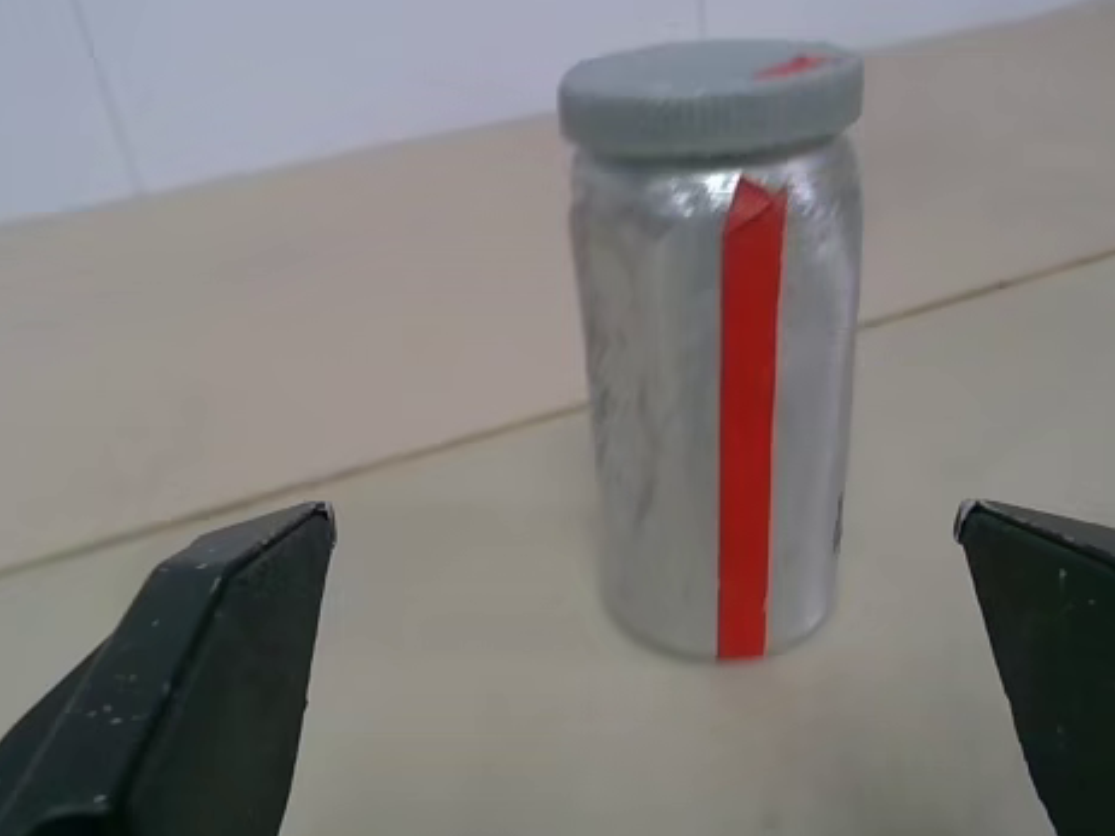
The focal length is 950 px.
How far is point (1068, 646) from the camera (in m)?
0.083
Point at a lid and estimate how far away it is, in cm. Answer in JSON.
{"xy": [709, 95], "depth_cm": 13.8}
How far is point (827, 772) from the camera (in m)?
0.167
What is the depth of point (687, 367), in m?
0.157
